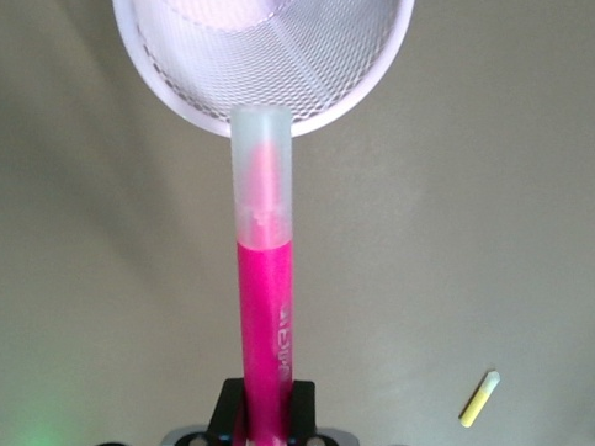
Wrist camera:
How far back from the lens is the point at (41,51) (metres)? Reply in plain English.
The depth of the point at (41,51) is 0.220 m.
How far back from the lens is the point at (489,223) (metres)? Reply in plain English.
The depth of the point at (489,223) is 0.400 m.
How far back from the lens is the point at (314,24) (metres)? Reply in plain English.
The depth of the point at (314,24) is 0.205 m.
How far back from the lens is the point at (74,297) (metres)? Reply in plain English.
The depth of the point at (74,297) is 0.324 m.
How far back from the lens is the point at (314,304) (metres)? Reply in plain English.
The depth of the point at (314,304) is 0.406 m.
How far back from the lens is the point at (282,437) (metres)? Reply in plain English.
The depth of the point at (282,437) is 0.148 m.
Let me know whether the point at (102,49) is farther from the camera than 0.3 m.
nope
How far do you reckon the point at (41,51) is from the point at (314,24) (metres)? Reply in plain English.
The actual distance between the point at (41,51) and the point at (314,24) is close to 0.126 m.
